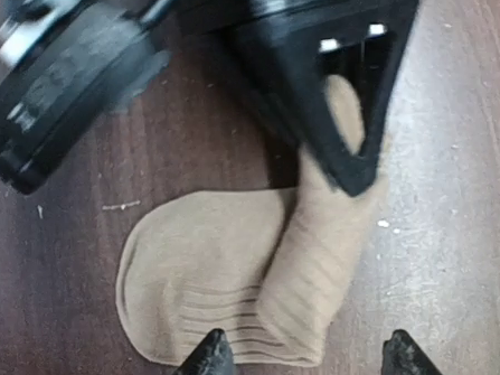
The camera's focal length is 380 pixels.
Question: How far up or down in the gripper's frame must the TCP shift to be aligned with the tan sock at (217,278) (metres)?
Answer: Down: 0.023 m.

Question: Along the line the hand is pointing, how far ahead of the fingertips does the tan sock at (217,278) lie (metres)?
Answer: 0.052 m.

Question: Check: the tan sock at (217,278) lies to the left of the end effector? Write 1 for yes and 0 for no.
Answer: 1

